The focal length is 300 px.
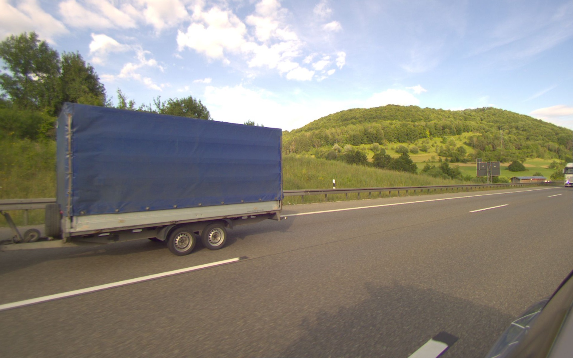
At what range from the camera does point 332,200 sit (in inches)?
658

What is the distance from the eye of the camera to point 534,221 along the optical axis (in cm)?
972

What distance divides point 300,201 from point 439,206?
6970 millimetres

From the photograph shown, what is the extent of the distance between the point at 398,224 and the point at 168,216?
6.66m

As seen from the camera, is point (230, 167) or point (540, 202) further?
point (540, 202)

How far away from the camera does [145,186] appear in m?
5.02

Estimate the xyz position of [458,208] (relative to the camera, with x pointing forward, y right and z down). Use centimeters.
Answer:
(1371, 813, 145)

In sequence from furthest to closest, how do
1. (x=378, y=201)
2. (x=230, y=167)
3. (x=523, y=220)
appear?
(x=378, y=201), (x=523, y=220), (x=230, y=167)

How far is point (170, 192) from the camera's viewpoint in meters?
5.29

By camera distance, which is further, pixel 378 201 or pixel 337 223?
pixel 378 201

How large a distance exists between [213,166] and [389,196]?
17.1 m

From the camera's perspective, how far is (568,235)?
291 inches

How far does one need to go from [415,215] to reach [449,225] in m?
2.25

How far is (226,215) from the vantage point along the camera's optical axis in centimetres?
605

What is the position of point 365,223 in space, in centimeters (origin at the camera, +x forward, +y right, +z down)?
(907, 253, 141)

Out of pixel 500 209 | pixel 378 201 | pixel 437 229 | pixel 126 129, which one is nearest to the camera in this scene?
pixel 126 129

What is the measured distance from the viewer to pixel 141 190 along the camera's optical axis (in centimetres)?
498

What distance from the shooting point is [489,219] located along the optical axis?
10083 mm

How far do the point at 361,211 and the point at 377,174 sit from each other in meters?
19.1

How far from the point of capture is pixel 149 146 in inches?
199

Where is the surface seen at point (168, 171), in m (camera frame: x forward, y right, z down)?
(5.28, -2.03, -0.08)

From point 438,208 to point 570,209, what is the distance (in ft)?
19.5

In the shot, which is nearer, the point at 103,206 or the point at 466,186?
the point at 103,206
